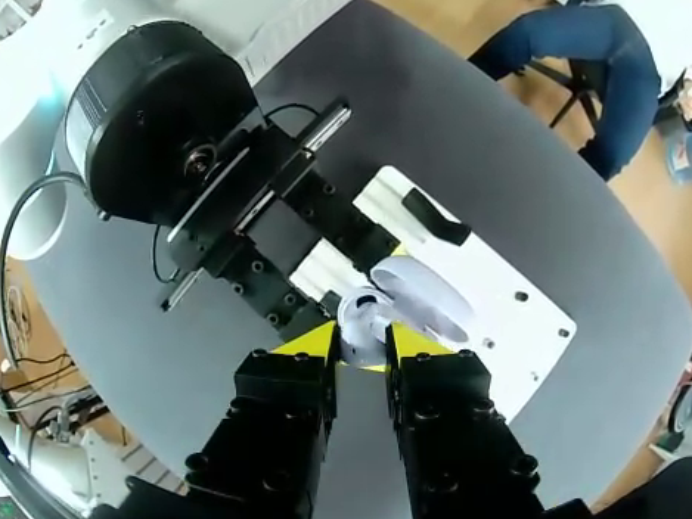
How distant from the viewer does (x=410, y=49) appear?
30.8 centimetres

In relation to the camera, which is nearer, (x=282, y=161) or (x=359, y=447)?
(x=282, y=161)

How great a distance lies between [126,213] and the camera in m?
0.090

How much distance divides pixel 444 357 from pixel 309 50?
364 millimetres

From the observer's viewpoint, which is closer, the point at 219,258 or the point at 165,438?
the point at 219,258

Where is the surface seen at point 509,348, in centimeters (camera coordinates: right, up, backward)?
(17.2, -10.3, -29.6)

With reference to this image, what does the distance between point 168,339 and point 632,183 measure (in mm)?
1776

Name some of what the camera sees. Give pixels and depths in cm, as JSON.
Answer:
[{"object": "open case", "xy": [419, 294], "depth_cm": 11.7}, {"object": "earbud", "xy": [359, 339], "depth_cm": 11.4}]

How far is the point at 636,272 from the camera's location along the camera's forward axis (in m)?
0.297

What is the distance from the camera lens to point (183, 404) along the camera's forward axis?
0.310 m

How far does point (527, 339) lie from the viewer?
11.64 inches

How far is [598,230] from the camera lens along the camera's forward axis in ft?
0.983

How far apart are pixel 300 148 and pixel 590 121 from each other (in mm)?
1461

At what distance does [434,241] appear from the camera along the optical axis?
298mm

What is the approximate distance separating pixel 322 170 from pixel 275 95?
0.357 feet

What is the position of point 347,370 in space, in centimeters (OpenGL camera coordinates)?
(0.0, -11.4, -30.6)

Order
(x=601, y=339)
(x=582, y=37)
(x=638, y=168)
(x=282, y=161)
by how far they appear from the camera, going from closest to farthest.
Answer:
(x=282, y=161) → (x=601, y=339) → (x=582, y=37) → (x=638, y=168)

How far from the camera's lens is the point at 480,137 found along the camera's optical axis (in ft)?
1.000
